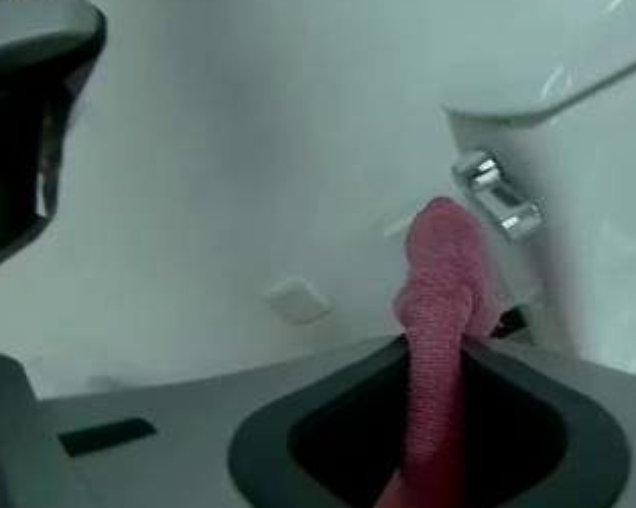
[request] Determine whether the spot at pixel (521, 3) is positioned at a distance of less than 0.59 m from the camera.
[reply] Yes.
[request] The spot at pixel (295, 57) is how far from the camera? Use a full sentence.
[reply] The depth of the spot at pixel (295, 57) is 0.361 m.
[request] Along the camera's depth axis, how much farther is the spot at pixel (364, 271) than the spot at pixel (443, 153)? Use a full sentence.
[reply] Measured from the camera, the spot at pixel (364, 271) sits behind the spot at pixel (443, 153) by 0.144 m.
[request] For this photo, is the spot at pixel (535, 139) or the spot at pixel (216, 23) closer to the camera? Use a full sentence.
[reply] Between the spot at pixel (216, 23) and the spot at pixel (535, 139), the nearer to the camera turns out to be the spot at pixel (535, 139).
[request] The spot at pixel (598, 29) is how far from the camera? Use a full sentence.
[reply] The distance from the camera to the spot at pixel (598, 29) is 0.075 m.
[request] Find the distance between the spot at pixel (598, 29) and the spot at pixel (295, 57). Use a full sentence.
[reply] The actual distance between the spot at pixel (598, 29) and the spot at pixel (295, 57) is close to 0.361 m.
[request] What's the distance between the spot at pixel (535, 139) and the spot at pixel (364, 271)? Use a full sentence.
[reply] The spot at pixel (535, 139) and the spot at pixel (364, 271) are 0.446 m apart.
